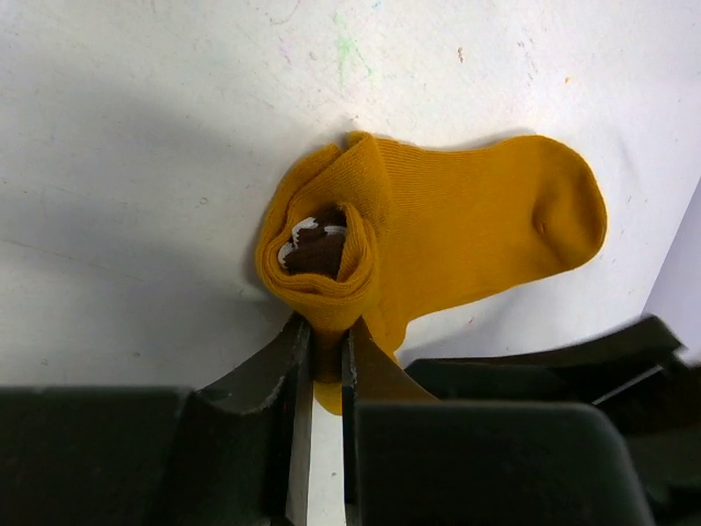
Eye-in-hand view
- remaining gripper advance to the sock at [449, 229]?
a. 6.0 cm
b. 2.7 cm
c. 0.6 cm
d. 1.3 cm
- a
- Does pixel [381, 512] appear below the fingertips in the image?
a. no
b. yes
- b
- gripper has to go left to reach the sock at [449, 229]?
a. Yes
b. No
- b
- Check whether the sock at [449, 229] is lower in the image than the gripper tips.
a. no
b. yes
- a
